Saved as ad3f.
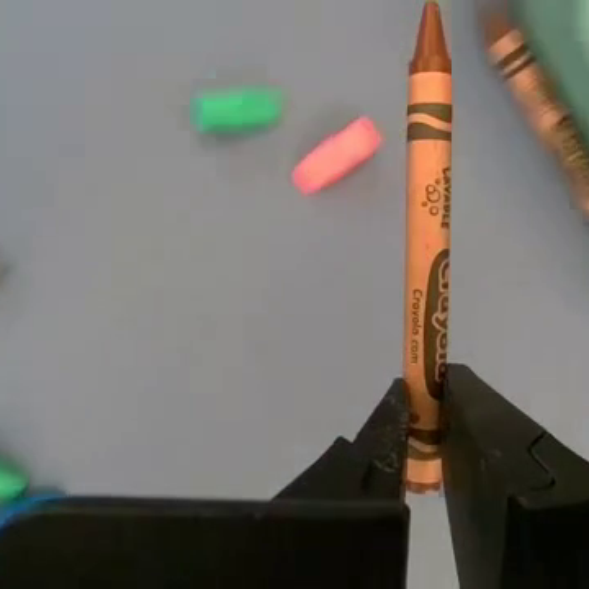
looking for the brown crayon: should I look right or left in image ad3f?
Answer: right
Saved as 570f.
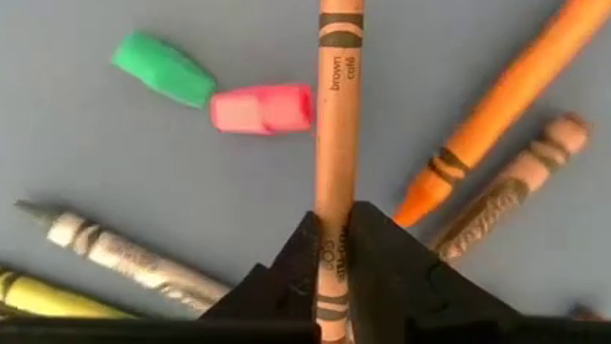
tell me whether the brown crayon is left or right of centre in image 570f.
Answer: right
